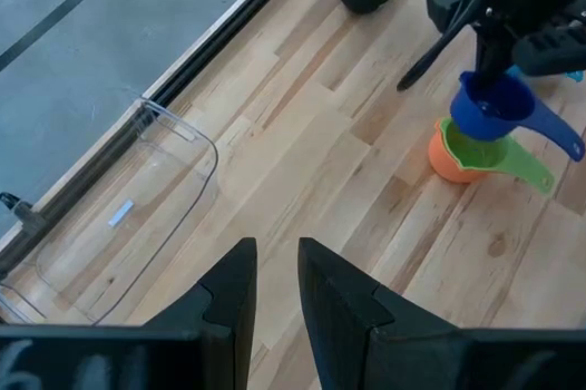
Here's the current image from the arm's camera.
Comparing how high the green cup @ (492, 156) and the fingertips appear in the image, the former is higher.
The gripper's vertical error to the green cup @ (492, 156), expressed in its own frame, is 5 cm down.
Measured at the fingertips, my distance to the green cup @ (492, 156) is 42 cm.
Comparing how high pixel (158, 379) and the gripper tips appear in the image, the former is lower.
